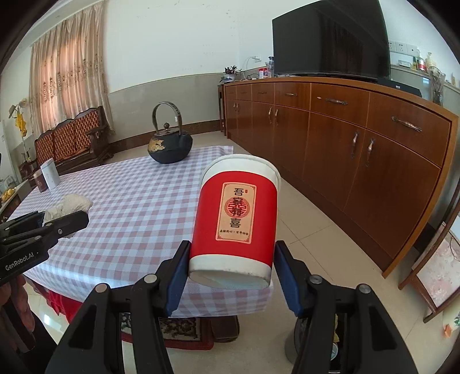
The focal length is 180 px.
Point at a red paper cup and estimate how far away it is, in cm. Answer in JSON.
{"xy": [232, 248], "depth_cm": 8.9}
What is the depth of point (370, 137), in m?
0.541
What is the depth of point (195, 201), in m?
0.339
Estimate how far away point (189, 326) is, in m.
0.421
